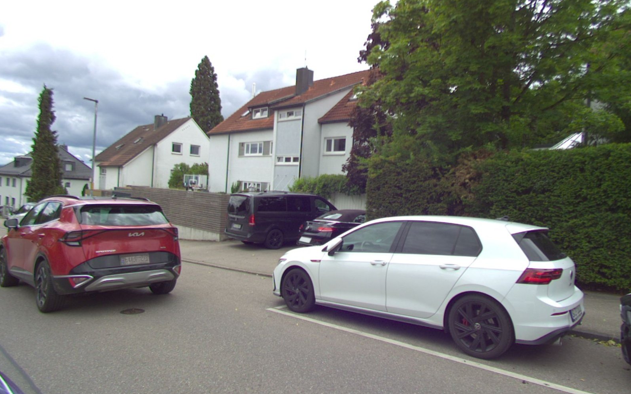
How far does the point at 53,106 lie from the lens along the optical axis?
133 ft

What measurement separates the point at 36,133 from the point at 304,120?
3248cm

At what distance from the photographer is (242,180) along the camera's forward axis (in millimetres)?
28919

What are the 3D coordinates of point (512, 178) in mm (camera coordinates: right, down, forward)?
(3843, -348, 7635)

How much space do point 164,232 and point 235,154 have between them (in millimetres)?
25413

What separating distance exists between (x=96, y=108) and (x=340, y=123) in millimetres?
11851

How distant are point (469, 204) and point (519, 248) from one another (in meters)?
5.11

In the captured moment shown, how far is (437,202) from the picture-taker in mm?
9170

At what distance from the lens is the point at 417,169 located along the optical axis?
9.04 meters

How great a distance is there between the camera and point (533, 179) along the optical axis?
288 inches

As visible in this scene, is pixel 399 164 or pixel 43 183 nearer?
pixel 399 164

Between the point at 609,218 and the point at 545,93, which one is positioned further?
the point at 545,93

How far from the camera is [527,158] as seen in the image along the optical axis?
7.70 meters

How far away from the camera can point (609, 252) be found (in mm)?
6582

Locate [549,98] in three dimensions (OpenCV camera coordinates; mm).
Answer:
(5317, -2186, 8870)

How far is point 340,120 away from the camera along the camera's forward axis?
21684 millimetres

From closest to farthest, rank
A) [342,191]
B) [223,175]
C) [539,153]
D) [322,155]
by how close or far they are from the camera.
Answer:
[539,153], [342,191], [322,155], [223,175]

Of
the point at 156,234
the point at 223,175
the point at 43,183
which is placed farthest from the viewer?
the point at 43,183

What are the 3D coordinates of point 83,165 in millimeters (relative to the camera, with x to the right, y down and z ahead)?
(-36588, -4901, 63246)

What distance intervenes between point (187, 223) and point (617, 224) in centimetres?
690

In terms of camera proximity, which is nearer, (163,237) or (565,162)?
(163,237)

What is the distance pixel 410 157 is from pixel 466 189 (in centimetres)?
154

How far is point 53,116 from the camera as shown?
40437mm
